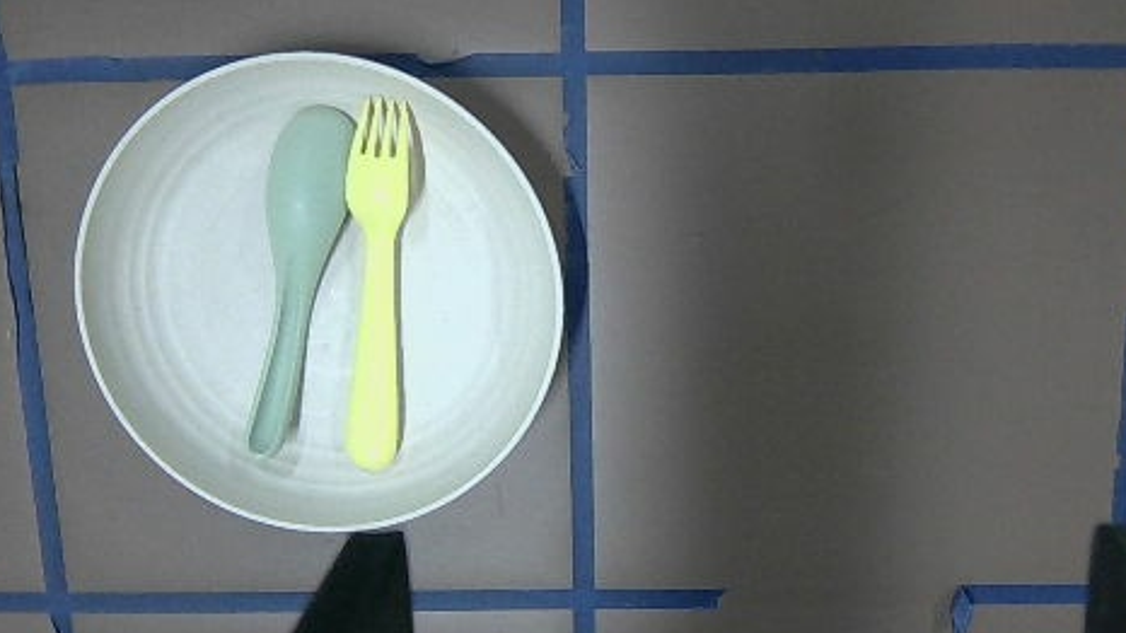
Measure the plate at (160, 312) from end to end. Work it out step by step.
Physical size ≈ 20.2 cm
Edge pixels: (76, 293), (564, 293)
Size in pixels = 564 − 76 = 488 px
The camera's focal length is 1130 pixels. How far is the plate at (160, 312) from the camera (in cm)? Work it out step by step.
Depth = focal length × physical size / size in pixels = 1130 × 20.2 / 488 = 46.8 cm
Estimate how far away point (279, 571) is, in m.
0.516
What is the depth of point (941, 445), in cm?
49.7
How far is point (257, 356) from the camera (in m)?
0.494
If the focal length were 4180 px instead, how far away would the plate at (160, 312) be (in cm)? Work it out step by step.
Depth = focal length × physical size / size in pixels = 4180 × 20.2 / 488 = 173.0 cm
